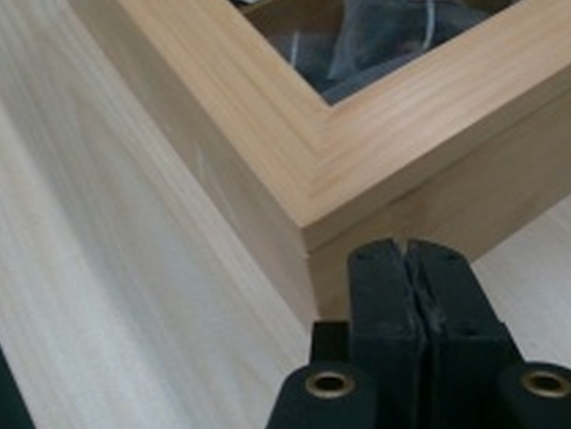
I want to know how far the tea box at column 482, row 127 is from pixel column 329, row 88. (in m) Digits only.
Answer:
0.055
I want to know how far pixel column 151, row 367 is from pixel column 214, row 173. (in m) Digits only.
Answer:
0.070
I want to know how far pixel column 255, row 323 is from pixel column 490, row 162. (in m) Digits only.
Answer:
0.098
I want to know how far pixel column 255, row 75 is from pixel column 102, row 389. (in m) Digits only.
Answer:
0.119
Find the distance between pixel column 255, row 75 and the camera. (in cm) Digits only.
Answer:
15.0
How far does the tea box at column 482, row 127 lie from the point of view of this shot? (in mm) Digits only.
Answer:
139
